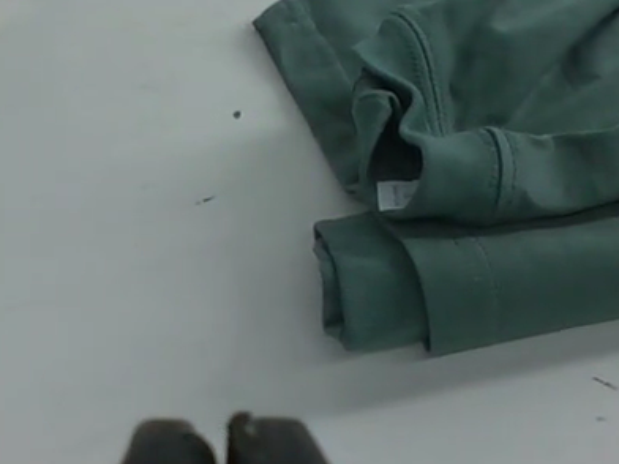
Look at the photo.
The spot at column 605, row 392 is at a depth of 17.0 inches.
As the crow flies, the spot at column 605, row 392 to the spot at column 498, row 442 is 1.4 inches.
Measured from the camera, the spot at column 600, row 281 is 16.9 inches away.
In camera coordinates, the spot at column 270, row 314 has a depth of 18.3 inches.
The distance from the camera to the spot at column 498, row 442 is 16.6 inches.
Behind the spot at column 123, row 393, at a greater camera distance, sits the spot at column 217, row 123, by 3.4 inches.
